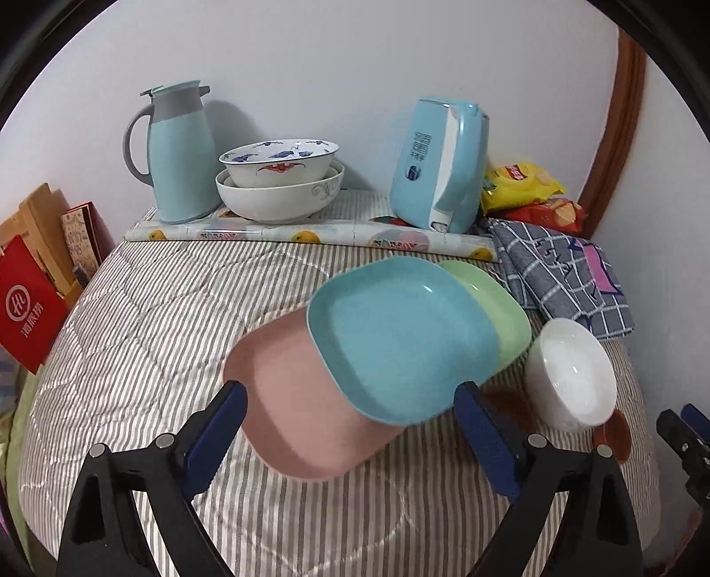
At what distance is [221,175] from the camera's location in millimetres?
347

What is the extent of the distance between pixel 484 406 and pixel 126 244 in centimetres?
53.2

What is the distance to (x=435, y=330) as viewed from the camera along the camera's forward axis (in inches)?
8.95

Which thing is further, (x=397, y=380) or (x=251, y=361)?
(x=251, y=361)

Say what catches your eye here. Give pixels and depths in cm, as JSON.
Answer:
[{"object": "pink plate", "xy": [302, 413], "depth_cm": 21.2}, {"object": "green plate", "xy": [497, 306], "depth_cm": 29.3}]

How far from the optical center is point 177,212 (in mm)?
364

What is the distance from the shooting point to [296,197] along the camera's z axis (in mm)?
315

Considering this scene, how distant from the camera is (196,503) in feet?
0.492

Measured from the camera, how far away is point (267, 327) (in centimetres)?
23.5

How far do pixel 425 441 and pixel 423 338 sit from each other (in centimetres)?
8.9

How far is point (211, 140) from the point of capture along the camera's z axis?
1.123ft

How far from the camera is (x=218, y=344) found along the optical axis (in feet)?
0.823

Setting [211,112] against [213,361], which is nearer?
[213,361]

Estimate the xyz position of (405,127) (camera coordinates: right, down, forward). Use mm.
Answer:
(97, -323, 401)

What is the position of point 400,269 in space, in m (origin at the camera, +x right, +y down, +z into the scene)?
(0.046, -0.036, 0.250)

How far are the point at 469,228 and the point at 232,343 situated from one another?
14.81 inches

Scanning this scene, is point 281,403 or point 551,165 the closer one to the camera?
point 281,403

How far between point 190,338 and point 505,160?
611mm
